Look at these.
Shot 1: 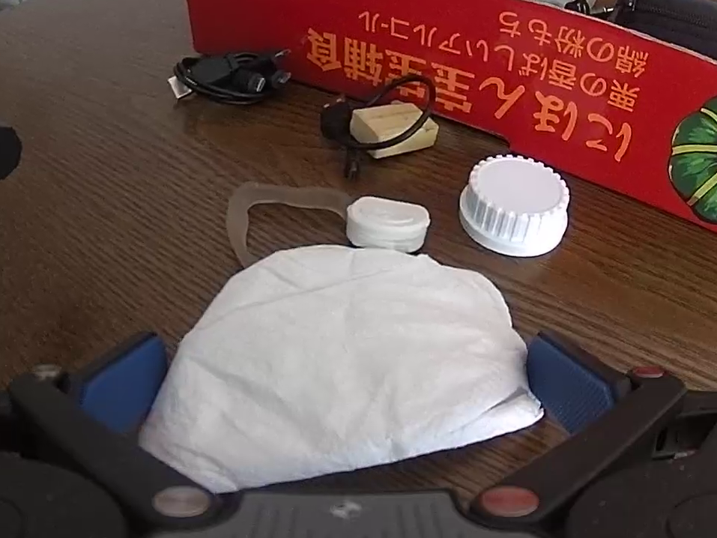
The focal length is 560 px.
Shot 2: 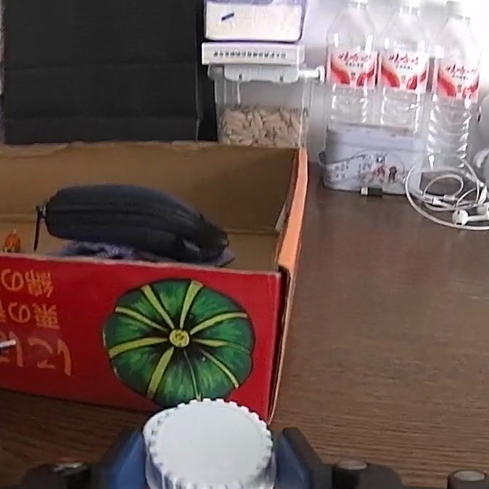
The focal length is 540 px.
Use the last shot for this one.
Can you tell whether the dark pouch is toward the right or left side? left
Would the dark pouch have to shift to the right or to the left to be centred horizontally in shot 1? left
